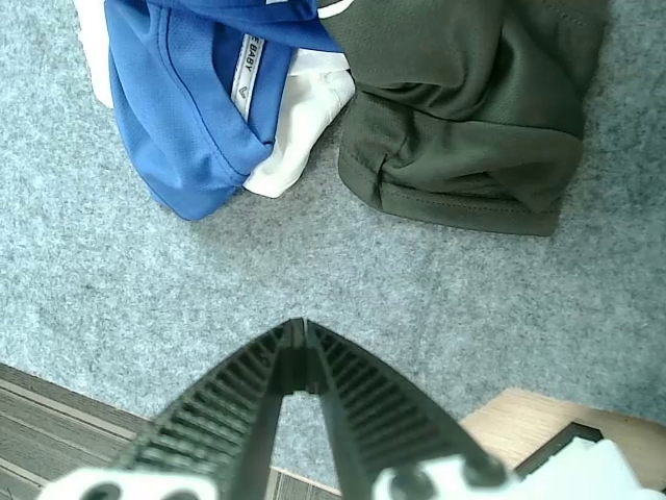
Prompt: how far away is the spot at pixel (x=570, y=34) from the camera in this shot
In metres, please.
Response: It's about 0.197 m away.

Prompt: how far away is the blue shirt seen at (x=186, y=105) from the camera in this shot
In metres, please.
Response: It's about 0.225 m away.

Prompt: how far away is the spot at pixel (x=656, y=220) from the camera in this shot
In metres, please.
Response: It's about 0.215 m away.

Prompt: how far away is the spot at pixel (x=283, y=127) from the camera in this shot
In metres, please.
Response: It's about 0.234 m away.

